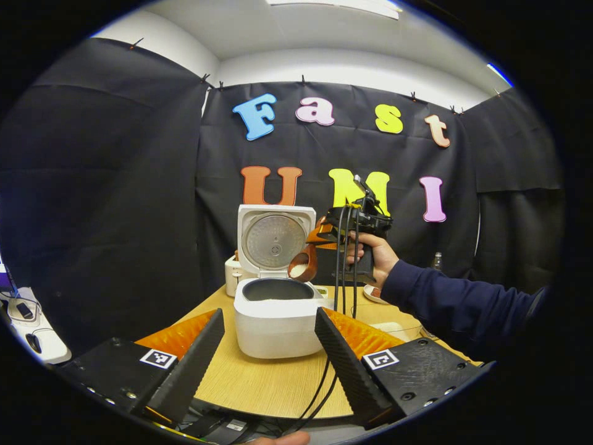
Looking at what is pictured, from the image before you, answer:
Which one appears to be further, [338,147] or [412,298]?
[338,147]

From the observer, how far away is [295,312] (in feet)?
1.118

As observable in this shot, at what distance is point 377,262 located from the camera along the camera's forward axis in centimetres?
30.0

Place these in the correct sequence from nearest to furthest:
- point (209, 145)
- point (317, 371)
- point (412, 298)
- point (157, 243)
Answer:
point (412, 298), point (317, 371), point (157, 243), point (209, 145)

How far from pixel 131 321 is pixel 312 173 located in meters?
1.173

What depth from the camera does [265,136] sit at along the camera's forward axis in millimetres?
945

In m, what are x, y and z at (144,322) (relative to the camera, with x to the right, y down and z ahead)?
(-0.669, 0.521, 0.576)

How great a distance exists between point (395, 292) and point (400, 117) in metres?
1.131

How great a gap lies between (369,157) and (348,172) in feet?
0.514

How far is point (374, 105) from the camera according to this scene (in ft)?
2.934

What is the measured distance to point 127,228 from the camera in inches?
22.08

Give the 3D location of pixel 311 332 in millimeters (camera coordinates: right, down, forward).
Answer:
(37, 257, 350)

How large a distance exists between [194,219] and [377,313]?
0.946 metres

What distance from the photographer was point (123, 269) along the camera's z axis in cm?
53.1

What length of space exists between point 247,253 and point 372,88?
4.195 feet

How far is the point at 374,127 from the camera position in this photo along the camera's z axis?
2.974 feet

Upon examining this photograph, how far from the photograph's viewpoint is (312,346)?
363mm

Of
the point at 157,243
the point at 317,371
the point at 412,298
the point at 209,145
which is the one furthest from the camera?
the point at 209,145

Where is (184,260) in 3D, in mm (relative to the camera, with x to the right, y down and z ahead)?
(-547, 214, 839)

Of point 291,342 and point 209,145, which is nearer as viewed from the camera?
point 291,342

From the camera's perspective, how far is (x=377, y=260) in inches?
11.77

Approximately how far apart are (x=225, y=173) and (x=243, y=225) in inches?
21.55

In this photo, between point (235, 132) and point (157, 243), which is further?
point (235, 132)
